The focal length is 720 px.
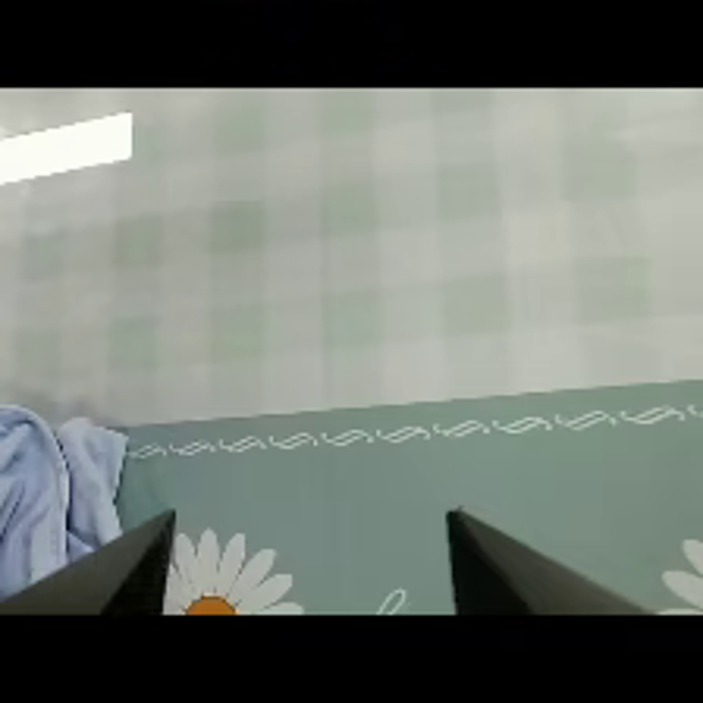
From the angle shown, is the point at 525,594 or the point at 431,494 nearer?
the point at 525,594

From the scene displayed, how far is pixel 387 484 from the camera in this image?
438mm

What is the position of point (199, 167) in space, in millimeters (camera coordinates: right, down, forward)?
(-78, -165, 531)

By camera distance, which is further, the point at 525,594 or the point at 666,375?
the point at 666,375

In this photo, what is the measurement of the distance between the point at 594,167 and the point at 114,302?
337mm

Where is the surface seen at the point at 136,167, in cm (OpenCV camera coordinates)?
(-12.8, -17.0, 54.7)

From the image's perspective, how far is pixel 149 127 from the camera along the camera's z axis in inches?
21.71

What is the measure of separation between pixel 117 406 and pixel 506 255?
28.1 centimetres

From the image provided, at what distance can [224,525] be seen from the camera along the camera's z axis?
1.515 ft

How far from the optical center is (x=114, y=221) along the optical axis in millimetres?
544

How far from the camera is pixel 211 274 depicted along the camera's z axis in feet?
1.670

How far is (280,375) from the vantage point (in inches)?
18.74

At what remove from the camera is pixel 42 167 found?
0.574m

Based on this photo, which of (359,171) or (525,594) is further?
(359,171)

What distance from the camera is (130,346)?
1.688ft

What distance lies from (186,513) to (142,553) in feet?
1.025

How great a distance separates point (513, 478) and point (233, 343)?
20.3cm

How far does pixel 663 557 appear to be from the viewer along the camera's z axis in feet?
1.259

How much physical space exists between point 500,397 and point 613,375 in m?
0.064

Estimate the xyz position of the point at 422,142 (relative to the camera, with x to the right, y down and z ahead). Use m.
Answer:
(0.078, -0.167, 0.483)

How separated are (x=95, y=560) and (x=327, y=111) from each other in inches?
16.80
